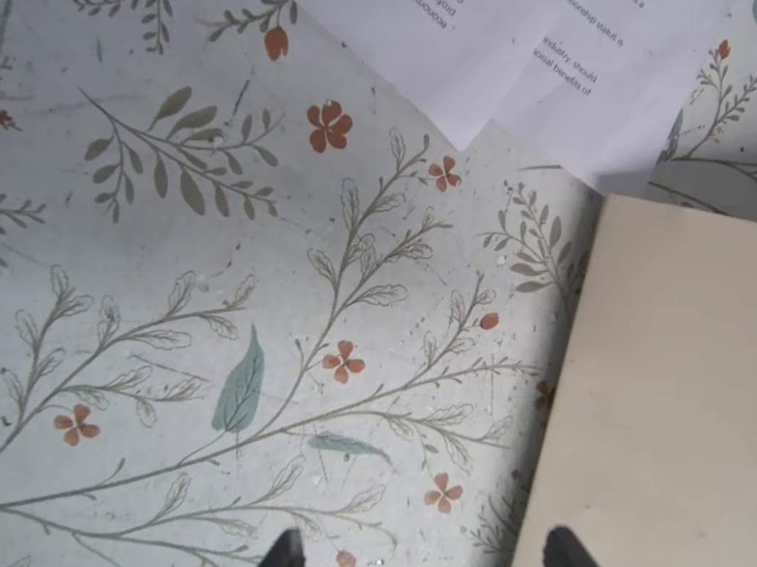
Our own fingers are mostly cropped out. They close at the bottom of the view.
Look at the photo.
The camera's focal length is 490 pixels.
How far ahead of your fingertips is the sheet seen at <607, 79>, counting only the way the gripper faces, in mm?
149 millimeters
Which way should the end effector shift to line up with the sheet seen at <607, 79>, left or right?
Right
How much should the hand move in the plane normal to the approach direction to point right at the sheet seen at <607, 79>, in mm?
Right by 78 millimeters, then up by 67 millimeters
